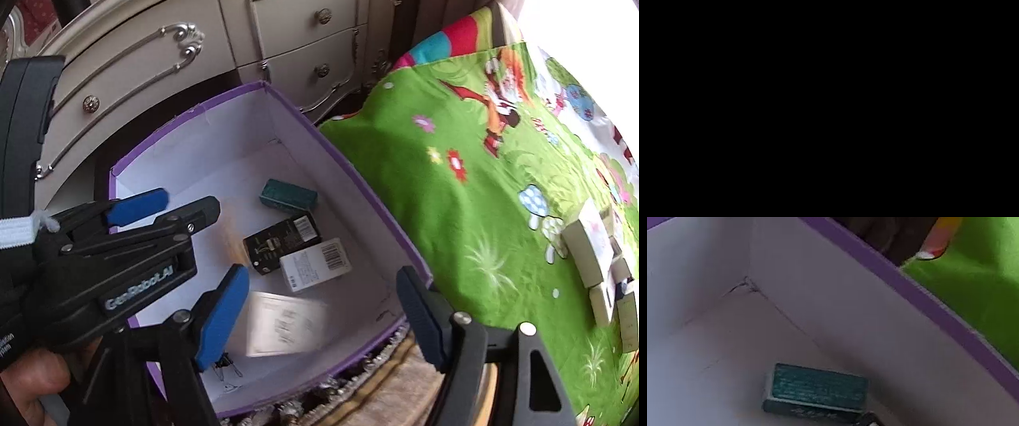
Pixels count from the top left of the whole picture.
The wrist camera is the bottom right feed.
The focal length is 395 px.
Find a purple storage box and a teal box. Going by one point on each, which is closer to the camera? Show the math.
Purple storage box: pixel (905, 309), depth ≈ 22.5 cm
Teal box: pixel (815, 393), depth ≈ 26.4 cm
Depths: 22.5 < 26.4
Closer: purple storage box
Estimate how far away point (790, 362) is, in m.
0.301
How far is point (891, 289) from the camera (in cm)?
22.3
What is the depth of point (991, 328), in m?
0.207
